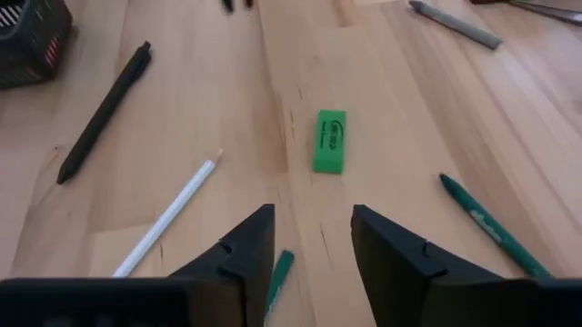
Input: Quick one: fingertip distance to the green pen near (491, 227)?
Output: approx. 4.9 in
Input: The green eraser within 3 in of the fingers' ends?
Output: no
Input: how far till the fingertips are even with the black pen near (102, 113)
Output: approx. 5.4 in
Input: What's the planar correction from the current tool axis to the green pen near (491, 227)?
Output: right 4.2 in / down 1.5 in
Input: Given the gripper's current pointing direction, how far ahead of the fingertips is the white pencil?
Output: approx. 2.7 in
